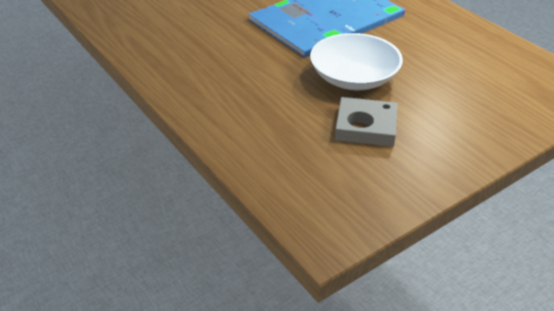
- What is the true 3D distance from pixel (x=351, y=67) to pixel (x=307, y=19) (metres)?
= 0.147
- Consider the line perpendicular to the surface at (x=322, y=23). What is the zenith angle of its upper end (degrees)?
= 0
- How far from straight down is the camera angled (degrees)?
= 49
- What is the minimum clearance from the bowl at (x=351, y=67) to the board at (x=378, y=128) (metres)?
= 0.020
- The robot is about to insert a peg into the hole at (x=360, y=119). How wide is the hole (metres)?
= 0.035
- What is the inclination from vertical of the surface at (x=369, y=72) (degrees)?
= 90
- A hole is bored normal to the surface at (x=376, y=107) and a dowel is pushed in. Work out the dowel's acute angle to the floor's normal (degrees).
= 0
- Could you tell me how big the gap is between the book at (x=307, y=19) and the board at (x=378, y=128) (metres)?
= 0.138
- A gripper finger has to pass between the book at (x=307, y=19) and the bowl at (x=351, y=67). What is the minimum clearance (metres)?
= 0.027
